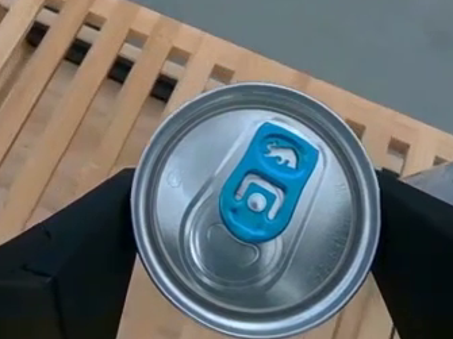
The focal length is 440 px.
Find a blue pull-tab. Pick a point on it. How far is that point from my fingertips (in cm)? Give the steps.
Where the fingertips would meet: at (254, 184), depth ≈ 10.9 cm
Blue pull-tab: at (267, 180), depth ≈ 9.2 cm
Ahead = object depth - fingertip depth = 9.2 - 10.9 = -1.7 cm
Right of the fingertips ≈ 0.1 cm
Down from the fingertips ≈ -0.4 cm
Distance = √(ahead² + right² + down²) = √((-1.7)² + 0.1² + (-0.4)²) = 1.7 cm
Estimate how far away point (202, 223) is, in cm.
9.1
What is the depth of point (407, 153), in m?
0.247
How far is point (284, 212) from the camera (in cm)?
9.0
